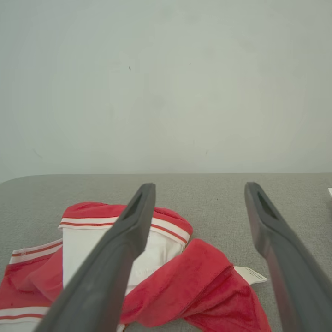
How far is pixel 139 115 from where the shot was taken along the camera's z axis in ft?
2.149

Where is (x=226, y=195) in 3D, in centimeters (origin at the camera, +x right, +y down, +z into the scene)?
(10.8, 5.2, 38.9)

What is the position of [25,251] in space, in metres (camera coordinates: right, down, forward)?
(-0.187, 0.115, 0.325)

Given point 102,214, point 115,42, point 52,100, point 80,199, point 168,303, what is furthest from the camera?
point 52,100

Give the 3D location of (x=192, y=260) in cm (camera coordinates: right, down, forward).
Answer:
(2.5, 8.8, 20.2)

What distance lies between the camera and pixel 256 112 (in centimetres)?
54.7

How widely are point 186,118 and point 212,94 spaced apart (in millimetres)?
93

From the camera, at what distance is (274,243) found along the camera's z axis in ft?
0.230

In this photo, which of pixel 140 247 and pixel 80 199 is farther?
pixel 80 199

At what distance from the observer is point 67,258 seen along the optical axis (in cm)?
25.3

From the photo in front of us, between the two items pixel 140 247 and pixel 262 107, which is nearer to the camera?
pixel 140 247

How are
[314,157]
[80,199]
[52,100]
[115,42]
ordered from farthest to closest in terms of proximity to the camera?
[52,100]
[115,42]
[314,157]
[80,199]

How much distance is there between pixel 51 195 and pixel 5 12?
529mm

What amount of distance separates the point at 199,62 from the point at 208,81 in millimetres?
47

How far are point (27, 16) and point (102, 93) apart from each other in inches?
10.41

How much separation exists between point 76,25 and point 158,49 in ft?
0.722

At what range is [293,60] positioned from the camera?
1.585 feet

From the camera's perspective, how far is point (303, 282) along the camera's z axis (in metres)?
0.055

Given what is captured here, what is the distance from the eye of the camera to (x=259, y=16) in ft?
1.580

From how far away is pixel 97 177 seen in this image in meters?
0.574

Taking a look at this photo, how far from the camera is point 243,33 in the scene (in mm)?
503

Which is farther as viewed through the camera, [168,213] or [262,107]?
[262,107]

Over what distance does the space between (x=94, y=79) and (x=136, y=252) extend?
65.6 cm
